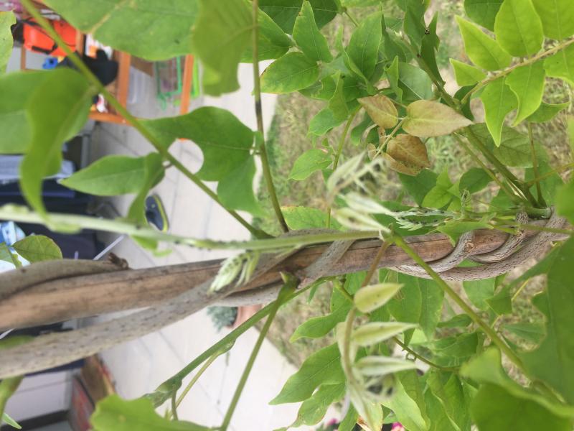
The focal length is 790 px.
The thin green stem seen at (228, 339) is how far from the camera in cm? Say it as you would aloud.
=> fifty centimetres
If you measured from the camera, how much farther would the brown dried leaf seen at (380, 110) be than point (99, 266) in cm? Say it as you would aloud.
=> twelve centimetres
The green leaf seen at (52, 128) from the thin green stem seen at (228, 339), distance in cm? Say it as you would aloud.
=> nineteen centimetres
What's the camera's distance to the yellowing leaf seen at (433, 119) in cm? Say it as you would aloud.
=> fifty-three centimetres
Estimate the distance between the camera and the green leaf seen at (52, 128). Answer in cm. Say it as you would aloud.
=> thirty-eight centimetres
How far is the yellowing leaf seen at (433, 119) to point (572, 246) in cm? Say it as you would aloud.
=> fourteen centimetres
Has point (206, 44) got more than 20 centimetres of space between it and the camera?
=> yes
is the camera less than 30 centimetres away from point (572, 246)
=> no
